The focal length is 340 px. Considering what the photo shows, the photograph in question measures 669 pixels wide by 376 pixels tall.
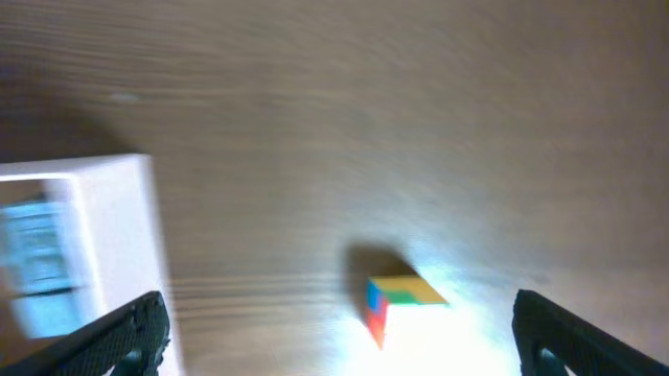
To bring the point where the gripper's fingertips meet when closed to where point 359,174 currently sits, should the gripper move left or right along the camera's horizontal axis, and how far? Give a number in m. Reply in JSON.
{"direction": "right", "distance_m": 0.023}

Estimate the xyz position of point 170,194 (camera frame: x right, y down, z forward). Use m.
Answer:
(-0.121, 0.006, 0.255)

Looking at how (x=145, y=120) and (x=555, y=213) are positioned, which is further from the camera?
(x=555, y=213)

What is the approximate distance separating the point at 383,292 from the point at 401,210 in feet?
0.23

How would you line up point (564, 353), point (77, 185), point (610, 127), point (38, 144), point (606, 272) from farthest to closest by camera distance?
point (606, 272), point (610, 127), point (38, 144), point (77, 185), point (564, 353)

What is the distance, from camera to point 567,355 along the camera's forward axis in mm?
73

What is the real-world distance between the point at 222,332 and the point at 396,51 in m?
0.27

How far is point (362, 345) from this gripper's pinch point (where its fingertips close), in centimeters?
24.3

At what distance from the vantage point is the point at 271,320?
289 millimetres

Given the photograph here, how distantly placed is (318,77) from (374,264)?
164mm

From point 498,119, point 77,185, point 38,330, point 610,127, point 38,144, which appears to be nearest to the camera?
point 77,185

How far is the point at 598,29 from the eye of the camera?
29.9cm

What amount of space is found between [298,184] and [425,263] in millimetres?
138

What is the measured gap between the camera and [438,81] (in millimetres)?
279

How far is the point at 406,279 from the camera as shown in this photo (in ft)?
0.99

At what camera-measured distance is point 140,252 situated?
22.2cm

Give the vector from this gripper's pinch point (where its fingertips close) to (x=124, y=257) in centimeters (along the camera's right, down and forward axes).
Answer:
(-12.0, 0.6, 10.1)

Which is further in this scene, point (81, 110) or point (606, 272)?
point (606, 272)

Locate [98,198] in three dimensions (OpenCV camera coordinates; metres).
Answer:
(-0.120, 0.006, 0.173)

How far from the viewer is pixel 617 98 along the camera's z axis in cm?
31.5

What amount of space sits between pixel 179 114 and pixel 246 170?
6.3cm

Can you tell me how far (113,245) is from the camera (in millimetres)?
182

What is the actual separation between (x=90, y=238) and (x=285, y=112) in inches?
6.01

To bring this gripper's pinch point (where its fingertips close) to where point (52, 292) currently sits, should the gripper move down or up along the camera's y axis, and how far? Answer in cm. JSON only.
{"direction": "down", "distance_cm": 2.4}

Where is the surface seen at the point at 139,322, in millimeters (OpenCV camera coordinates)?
(-46, 33, 81)

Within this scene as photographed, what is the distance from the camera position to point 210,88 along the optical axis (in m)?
0.25
